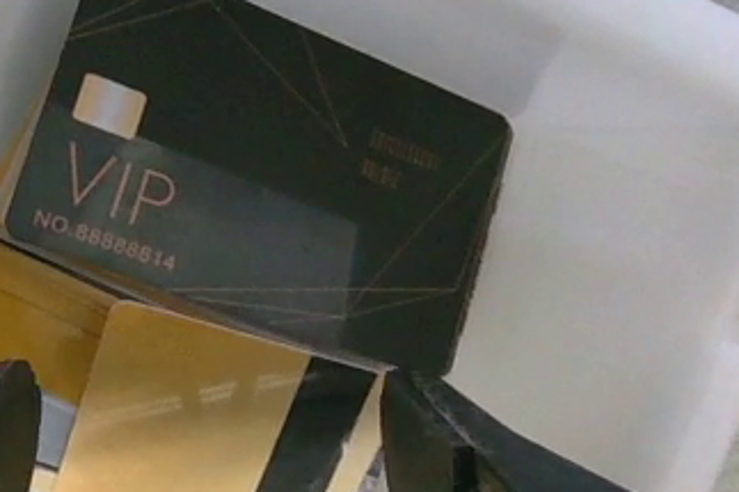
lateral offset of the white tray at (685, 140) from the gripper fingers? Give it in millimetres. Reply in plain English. My estimate is 66 millimeters to the right.
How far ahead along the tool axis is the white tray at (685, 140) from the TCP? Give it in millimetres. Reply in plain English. 14 millimeters ahead.
